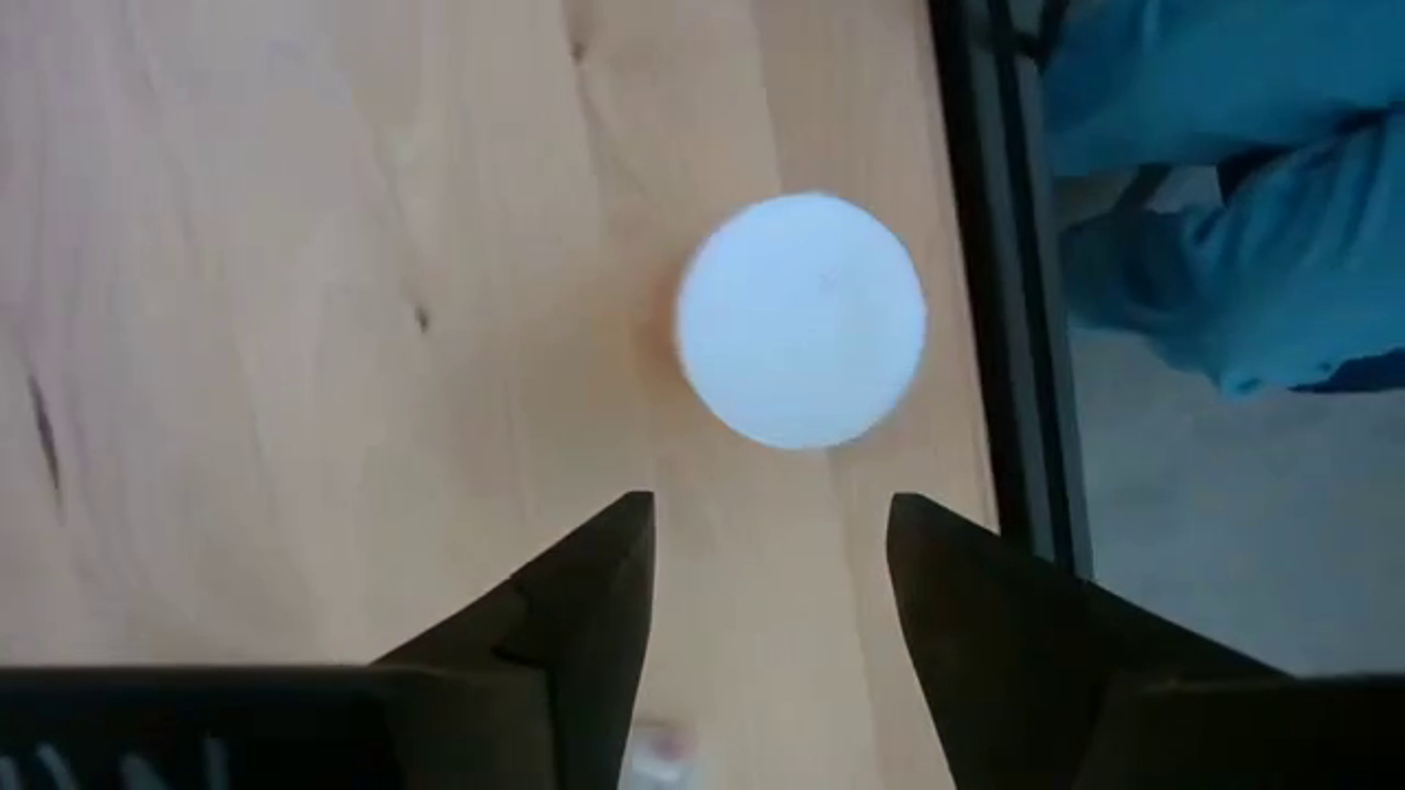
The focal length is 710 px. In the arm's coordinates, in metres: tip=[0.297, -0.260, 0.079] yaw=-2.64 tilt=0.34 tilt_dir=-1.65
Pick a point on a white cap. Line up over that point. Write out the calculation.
White cap: at (800, 323)
Going straight down, the gripper lands at: (689, 452)
Error right in the picture ≈ 0.008 m
Error up in the picture ≈ 0.032 m
Picture right, in the arm's axes = (cos(yaw), sin(yaw)) = (cos(-2.64), sin(-2.64)) = (-0.877, -0.481)
Picture up, in the arm's axes = (-sin(yaw), cos(yaw)) = (0.481, -0.877)
Move = error right × picture right + error up × picture up = 0.008 × (-0.877, -0.481) + 0.032 × (0.481, -0.877) = (0.008, -0.032) m
New position = tip + move = (0.297, -0.260) + (0.008, -0.032) = (0.305, -0.292) m
Length of the move = √(0.008² + (-0.032)²) = 0.033 m
Lined up to begin with (within 0.02 m)? 0.033 ≥ 0.02, so no
